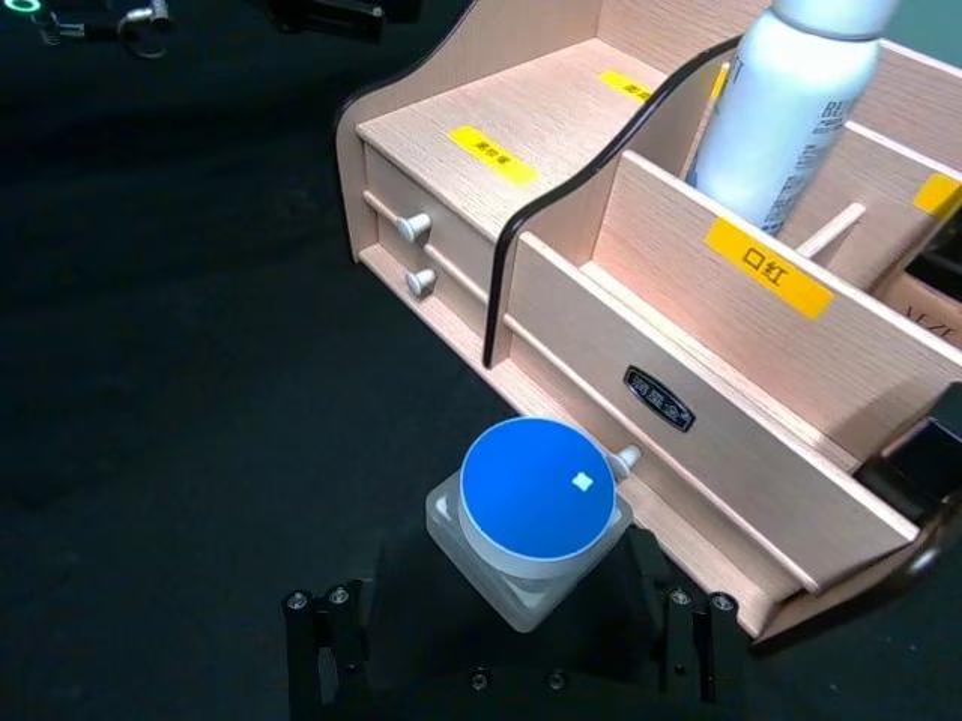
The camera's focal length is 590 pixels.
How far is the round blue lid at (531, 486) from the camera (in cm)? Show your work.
Real span ≈ 5.2 cm
Endpoints: (463, 463), (611, 513)
Span in the image = √((611 - 463)² + (513 - 463)²) = 156 px
Distance = focal length × real span / span in the image = 590 × 5.2 / 156 = 19.7 cm
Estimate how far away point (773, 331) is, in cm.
22.6
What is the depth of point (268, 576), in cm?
23.3
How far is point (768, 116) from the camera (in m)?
0.198
